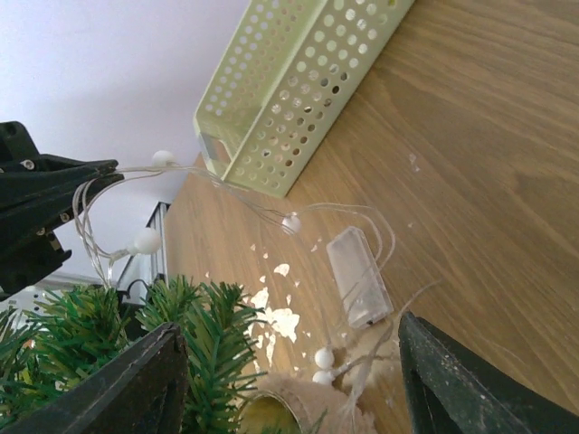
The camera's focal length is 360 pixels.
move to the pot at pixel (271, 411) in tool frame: Left by 13mm, then down by 149mm, then forward by 83mm.
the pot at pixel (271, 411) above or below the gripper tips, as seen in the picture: Below.
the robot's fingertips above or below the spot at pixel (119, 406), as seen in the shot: Above.
